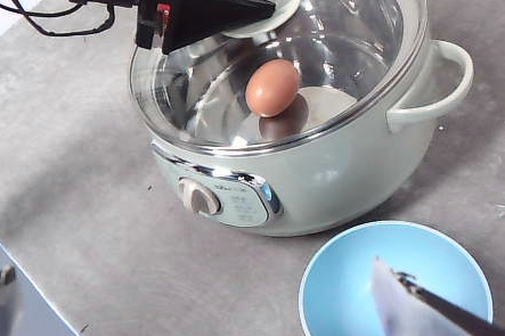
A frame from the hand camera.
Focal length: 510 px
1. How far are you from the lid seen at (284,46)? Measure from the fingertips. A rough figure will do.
approx. 40cm
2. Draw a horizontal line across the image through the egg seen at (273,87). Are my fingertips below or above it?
below
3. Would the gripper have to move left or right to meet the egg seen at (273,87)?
right
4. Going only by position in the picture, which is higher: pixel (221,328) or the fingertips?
the fingertips
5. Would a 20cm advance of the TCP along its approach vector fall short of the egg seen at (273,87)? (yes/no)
yes
